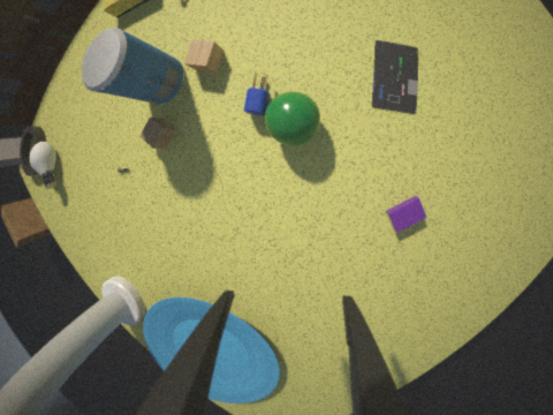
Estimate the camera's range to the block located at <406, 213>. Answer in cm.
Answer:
around 27 centimeters
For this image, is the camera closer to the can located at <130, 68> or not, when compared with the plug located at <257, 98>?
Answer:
yes
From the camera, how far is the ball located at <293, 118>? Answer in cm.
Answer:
around 23 centimeters
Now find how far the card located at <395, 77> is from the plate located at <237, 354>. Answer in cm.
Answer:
around 44 centimeters
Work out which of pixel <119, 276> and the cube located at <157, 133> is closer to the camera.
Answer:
the cube located at <157, 133>
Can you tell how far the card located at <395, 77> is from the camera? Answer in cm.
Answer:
around 25 centimeters
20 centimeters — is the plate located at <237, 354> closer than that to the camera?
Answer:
no
